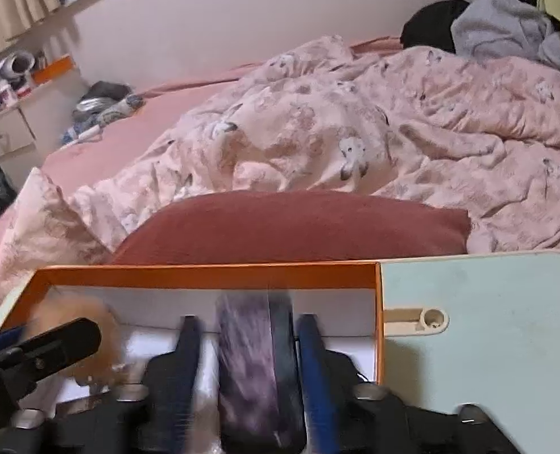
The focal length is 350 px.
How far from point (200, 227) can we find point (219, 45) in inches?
44.75

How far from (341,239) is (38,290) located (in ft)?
0.807

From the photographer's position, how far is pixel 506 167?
20.58 inches

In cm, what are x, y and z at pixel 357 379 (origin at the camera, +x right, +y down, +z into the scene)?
(2.1, 4.0, 8.4)

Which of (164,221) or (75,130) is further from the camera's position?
(75,130)

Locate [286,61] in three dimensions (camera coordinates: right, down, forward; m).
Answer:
(0.028, -0.494, 0.962)

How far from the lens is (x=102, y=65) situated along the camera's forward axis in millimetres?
1308

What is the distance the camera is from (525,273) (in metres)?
0.203

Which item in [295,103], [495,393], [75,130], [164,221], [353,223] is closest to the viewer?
[495,393]

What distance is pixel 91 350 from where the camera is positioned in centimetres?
14.2

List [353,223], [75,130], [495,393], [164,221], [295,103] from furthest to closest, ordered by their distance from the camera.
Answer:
[75,130]
[295,103]
[164,221]
[353,223]
[495,393]

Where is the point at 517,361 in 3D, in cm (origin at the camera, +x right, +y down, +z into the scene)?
(14.4, 7.8, 16.3)

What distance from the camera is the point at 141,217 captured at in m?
0.636

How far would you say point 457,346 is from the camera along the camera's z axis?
7.22 inches

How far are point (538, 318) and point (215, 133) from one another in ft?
1.533

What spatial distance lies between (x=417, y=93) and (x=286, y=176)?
0.473 m

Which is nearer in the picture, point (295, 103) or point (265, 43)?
point (295, 103)

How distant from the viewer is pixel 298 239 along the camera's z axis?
29.3cm

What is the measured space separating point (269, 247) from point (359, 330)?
12.3 cm

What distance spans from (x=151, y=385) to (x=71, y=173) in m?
1.122

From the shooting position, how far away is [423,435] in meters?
0.064

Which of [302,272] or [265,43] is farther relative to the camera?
[265,43]

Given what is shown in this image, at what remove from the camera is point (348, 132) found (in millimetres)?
455
